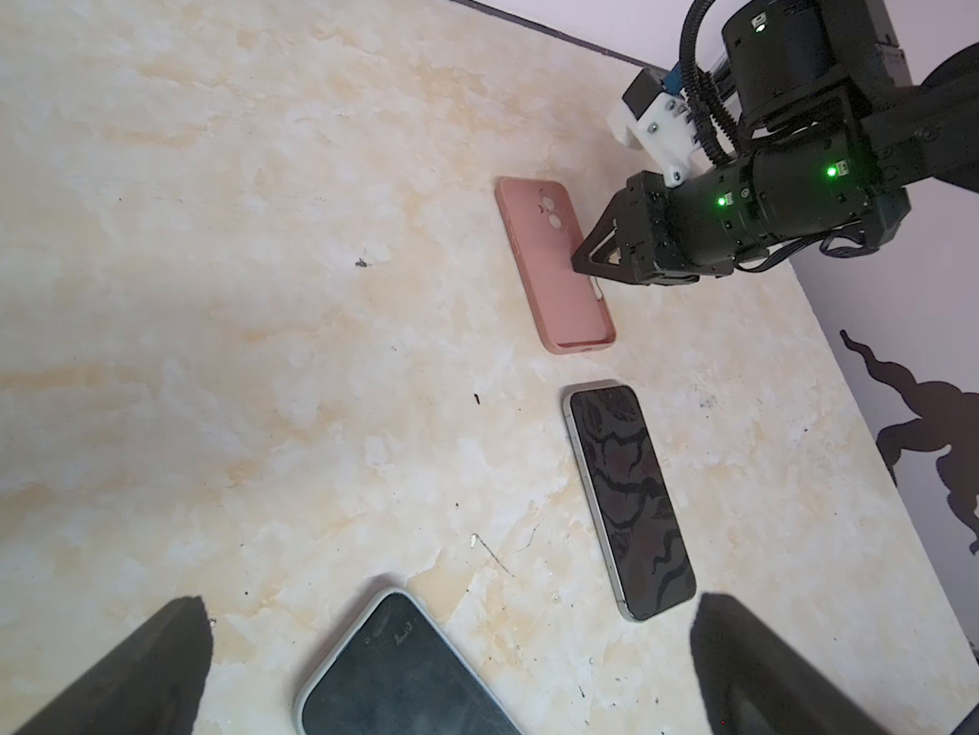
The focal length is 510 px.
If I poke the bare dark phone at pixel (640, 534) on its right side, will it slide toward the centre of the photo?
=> yes
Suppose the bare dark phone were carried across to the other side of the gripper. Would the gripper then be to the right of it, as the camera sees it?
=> yes
